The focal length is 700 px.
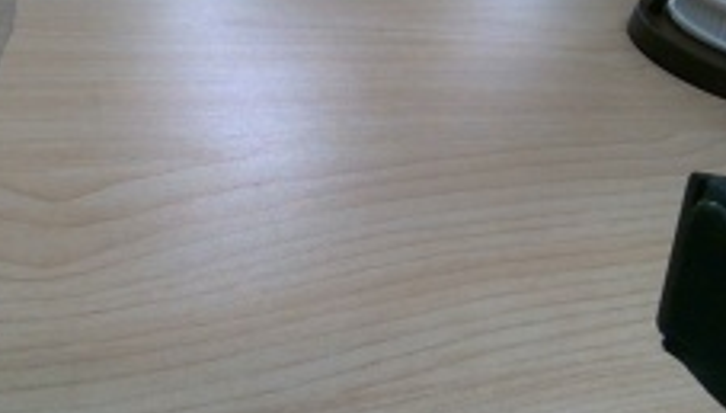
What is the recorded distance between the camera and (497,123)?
25.9cm

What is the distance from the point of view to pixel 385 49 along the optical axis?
0.288m

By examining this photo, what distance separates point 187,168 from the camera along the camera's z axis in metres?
0.203

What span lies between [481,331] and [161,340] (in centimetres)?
7.8

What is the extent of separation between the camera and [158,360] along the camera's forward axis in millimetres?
149

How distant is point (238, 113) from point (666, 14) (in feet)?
0.717

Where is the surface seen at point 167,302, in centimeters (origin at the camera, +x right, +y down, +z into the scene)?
(-4.7, 2.3, 16.2)

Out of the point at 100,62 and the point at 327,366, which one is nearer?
the point at 327,366

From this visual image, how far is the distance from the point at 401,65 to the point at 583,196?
0.291ft

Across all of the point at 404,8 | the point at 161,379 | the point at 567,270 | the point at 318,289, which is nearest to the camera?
the point at 161,379

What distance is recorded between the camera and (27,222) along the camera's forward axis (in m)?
0.171

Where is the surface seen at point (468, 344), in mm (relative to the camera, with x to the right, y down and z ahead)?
(24, 33, 174)

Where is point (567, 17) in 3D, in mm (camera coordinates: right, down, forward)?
(96, -91, 351)

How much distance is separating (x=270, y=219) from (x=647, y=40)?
0.216 metres

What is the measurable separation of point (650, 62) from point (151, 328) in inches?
10.25

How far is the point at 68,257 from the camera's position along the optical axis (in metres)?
0.166

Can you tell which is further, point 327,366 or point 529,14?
point 529,14

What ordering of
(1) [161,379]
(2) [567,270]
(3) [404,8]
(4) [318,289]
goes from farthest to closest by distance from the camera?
(3) [404,8], (2) [567,270], (4) [318,289], (1) [161,379]

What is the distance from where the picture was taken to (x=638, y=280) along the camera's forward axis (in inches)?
8.14

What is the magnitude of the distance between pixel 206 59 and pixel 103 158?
7.2cm

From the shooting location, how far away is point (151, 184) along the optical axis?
194 millimetres

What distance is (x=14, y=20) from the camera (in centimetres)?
25.0
